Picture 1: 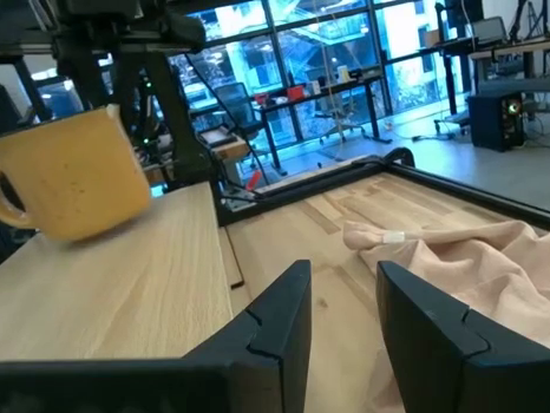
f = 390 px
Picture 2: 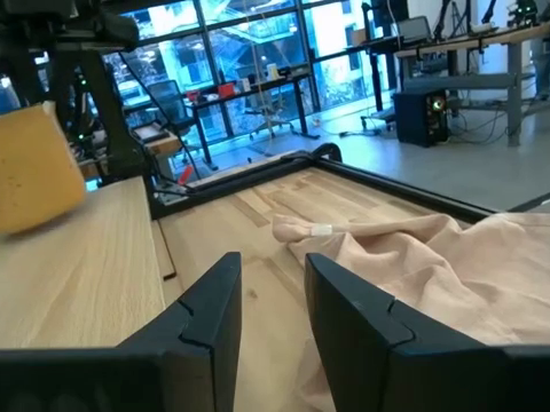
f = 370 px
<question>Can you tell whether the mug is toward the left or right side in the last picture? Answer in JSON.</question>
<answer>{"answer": "left"}</answer>
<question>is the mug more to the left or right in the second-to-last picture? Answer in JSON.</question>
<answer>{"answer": "left"}</answer>
